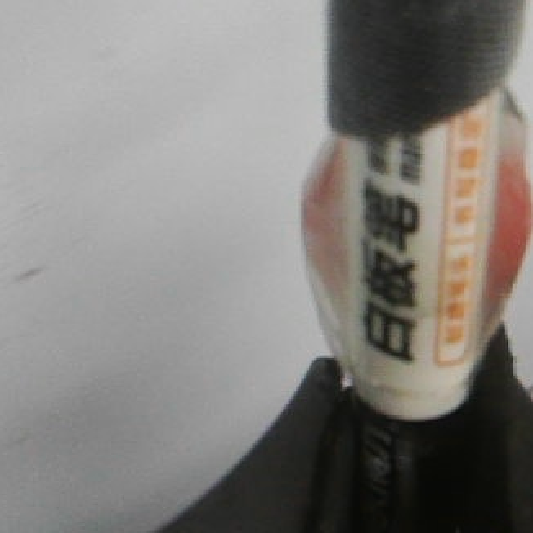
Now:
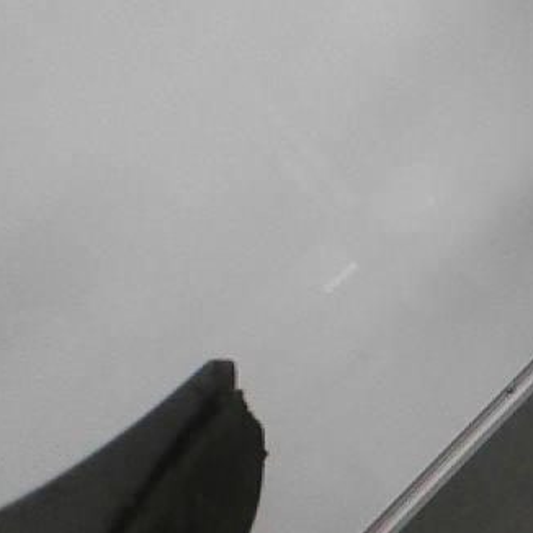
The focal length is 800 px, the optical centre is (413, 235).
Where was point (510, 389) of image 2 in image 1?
out of view
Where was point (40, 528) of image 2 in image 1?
on the gripper
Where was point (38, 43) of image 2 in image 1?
out of view
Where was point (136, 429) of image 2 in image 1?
on the gripper
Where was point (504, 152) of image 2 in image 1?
out of view
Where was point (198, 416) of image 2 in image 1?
on the gripper
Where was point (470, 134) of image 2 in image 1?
out of view
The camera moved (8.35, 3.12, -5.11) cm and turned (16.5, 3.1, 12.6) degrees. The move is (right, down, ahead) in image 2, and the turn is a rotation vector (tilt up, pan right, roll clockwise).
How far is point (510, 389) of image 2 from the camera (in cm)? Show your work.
In image 1: out of view, so can't triangulate
Depth ≈ 44.8 cm
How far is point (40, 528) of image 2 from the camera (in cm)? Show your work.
In image 1: it moves with the camera, so can't triangulate
Depth ≈ 7.7 cm
